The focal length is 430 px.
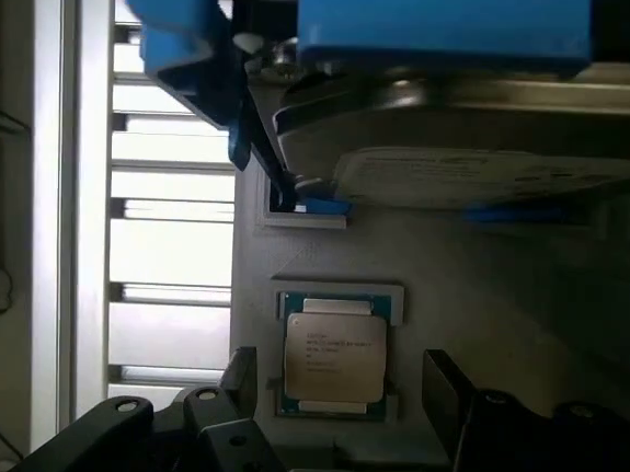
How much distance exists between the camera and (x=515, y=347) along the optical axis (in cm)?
19.5

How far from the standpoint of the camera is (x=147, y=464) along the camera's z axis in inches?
3.71

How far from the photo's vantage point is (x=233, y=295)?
194mm

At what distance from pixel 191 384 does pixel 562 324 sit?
17.0 centimetres

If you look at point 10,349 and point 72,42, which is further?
point 10,349

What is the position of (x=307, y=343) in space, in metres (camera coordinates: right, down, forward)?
(-0.003, 0.045, 0.181)

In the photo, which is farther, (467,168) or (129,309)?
(129,309)

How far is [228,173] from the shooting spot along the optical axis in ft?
0.650

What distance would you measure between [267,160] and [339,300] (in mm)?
99

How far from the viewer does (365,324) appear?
0.182 meters

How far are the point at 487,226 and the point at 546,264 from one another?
3.2cm

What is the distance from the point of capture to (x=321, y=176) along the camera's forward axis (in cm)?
10.7

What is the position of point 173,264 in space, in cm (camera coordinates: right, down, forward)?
(-6.6, 1.3, 20.1)

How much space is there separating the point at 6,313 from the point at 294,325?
3.746 ft

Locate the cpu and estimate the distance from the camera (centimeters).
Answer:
(334, 354), 18.1 centimeters

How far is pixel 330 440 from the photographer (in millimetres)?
197

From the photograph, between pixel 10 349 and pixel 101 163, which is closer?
pixel 101 163

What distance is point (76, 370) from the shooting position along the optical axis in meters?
0.203
